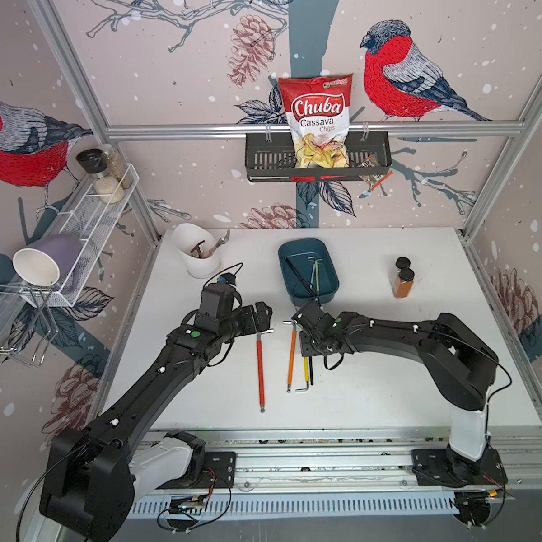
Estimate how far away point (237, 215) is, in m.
1.228
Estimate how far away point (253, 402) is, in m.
0.849
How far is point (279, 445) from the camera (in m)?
0.816
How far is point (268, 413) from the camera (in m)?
0.834
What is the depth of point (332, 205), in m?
1.214
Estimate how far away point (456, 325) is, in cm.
53.0
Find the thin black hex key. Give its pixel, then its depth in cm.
(310, 291), 106.2 cm
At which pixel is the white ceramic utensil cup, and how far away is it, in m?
(196, 245), 1.049 m
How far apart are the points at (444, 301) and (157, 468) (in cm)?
88.9
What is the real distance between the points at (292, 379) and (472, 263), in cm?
76.2
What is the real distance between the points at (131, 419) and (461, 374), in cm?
47.5
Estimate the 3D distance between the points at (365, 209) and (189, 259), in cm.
65.0
